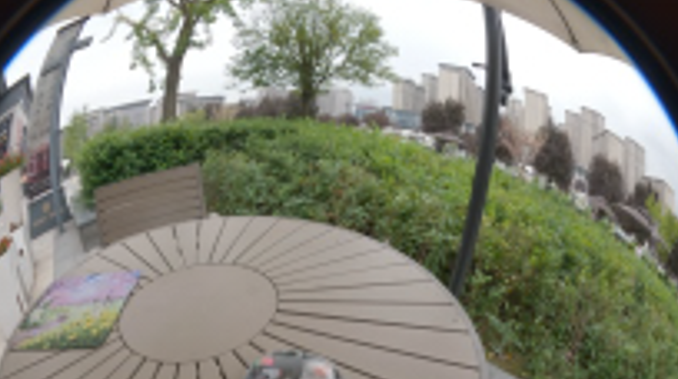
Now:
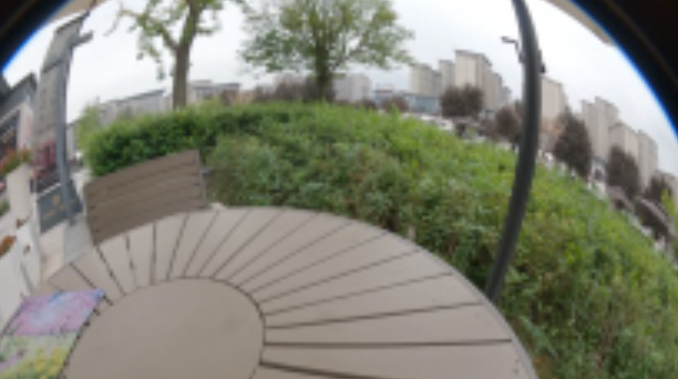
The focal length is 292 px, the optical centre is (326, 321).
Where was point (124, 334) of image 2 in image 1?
[169, 298]
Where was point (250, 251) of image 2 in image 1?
[260, 246]
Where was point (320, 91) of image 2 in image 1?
[303, 107]
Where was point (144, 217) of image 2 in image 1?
[150, 224]
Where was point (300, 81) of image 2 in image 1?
[284, 95]
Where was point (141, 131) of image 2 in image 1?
[134, 142]
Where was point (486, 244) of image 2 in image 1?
[454, 251]
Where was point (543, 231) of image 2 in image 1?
[510, 238]
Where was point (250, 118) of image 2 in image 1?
[237, 133]
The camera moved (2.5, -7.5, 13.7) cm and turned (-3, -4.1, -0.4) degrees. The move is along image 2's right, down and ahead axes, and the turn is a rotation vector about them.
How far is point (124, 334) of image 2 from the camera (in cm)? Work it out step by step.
In image 1: (169, 298)
Lens distortion: too large to triangulate
Depth: about 28.5 cm
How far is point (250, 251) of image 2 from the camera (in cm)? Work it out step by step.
In image 1: (260, 246)
Lens distortion: small
Corrected for the turn = (260, 246) rotated by (3, 4.1, 0.4) degrees = (281, 230)
Shift in x = 281 - 250 = 31 px
Pixels from centre = 281 - 326 = -45 px
Depth = (focal length * move right - pixels from centre * move ahead) / shift = (292 * 2.5 - (-45) * 13.7) / 31 = (730 - (-616.5)) / 31 = 1346.5 / 31 = 43.4 cm
